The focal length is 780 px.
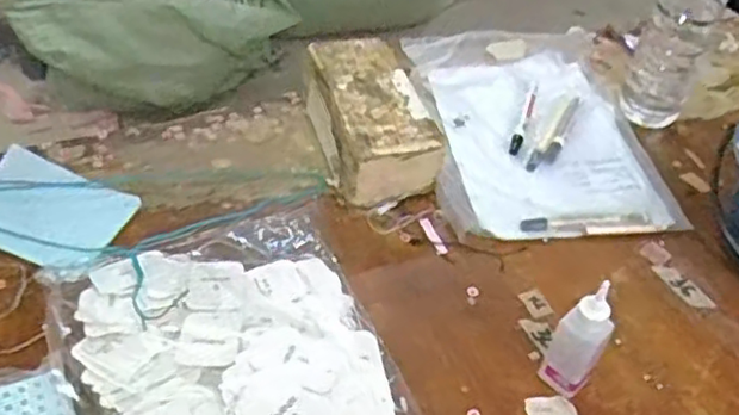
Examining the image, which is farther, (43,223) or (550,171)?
(550,171)

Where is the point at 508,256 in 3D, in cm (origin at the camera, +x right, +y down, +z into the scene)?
(14.2, 5.0, 79.7)

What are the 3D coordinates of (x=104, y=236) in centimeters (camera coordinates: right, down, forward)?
(-25.8, 2.8, 76.1)

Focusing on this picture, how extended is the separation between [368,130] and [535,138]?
0.759 ft

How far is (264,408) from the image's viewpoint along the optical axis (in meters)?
0.585

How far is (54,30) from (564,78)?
1.267 m

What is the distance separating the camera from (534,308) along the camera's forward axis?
75.6 cm

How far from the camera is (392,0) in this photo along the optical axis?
2.258 meters

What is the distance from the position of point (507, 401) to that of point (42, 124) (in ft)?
5.082

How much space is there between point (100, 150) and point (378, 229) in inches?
12.43

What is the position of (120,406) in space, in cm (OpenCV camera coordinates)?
(-18.6, 14.9, 58.5)

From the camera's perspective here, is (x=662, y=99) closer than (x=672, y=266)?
No

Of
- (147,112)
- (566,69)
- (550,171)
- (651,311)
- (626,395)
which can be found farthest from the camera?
(147,112)

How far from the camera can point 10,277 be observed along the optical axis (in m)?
0.711

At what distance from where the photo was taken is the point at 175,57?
1842 millimetres

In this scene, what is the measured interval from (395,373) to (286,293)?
0.395ft

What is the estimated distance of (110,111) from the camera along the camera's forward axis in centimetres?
184.9

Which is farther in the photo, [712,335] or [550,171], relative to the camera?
[550,171]

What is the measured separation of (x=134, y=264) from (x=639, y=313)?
1.601ft

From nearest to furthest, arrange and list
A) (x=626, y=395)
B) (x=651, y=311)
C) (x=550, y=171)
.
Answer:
(x=626, y=395) → (x=651, y=311) → (x=550, y=171)

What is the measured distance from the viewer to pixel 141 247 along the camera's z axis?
29.75 inches

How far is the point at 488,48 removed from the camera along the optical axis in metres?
0.992

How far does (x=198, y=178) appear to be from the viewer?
2.757 ft
